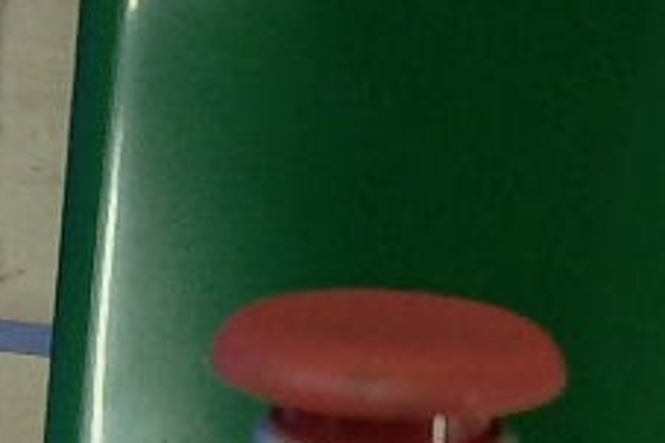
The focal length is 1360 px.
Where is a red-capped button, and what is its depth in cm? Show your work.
Location: (355, 353)
Edge pixels: (217, 336), (563, 376)
Size in the image = sqrt((563 - 217)**2 + (376 - 336)**2) = 348 px
Real size ~ 4.4 cm
Distance from the camera = focal length * real size / size in the image = 1360 * 4.4 / 348 = 17.2 cm
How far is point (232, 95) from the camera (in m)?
0.306
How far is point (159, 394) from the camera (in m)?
0.324
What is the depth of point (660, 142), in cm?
30.8
